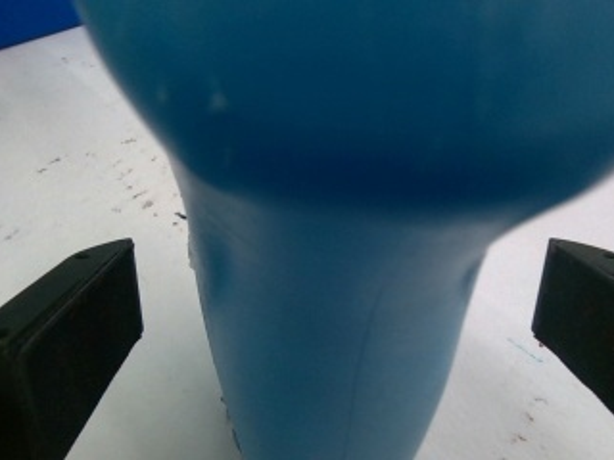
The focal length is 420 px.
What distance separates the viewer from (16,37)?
35.1cm

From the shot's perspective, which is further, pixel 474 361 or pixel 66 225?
pixel 66 225

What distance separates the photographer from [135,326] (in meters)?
0.090

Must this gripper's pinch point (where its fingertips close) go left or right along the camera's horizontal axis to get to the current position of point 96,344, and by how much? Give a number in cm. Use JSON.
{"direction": "left", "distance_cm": 4.4}

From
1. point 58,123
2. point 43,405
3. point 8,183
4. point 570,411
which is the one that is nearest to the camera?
point 43,405

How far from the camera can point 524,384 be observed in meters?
0.161

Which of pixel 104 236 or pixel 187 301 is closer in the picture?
pixel 187 301

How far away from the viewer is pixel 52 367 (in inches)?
2.44

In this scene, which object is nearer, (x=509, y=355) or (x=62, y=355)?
(x=62, y=355)

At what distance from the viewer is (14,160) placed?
24.7 centimetres

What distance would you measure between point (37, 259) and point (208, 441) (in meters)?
0.123

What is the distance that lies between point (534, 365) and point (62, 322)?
168 millimetres

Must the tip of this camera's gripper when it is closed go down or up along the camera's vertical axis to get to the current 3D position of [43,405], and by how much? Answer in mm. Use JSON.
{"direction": "down", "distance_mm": 19}

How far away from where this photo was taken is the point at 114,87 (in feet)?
1.005

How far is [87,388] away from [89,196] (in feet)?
0.595

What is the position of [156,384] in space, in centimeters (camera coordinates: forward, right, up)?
(15.7, -5.8, -5.9)

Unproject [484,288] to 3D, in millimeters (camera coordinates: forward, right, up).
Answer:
(190, 80, -27)

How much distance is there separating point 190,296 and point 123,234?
2.14 inches

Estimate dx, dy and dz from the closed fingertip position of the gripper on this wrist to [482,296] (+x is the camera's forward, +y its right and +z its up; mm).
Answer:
(75, 72, -23)

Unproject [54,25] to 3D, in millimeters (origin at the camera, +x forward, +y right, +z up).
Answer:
(368, -228, 185)

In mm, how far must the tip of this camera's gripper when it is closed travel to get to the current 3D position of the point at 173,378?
90

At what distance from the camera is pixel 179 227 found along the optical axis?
8.35 inches

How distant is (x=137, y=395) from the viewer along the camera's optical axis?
0.154m

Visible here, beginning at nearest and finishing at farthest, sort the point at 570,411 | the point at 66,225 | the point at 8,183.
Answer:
1. the point at 570,411
2. the point at 66,225
3. the point at 8,183

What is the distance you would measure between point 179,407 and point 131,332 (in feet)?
0.256

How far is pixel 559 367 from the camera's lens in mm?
166
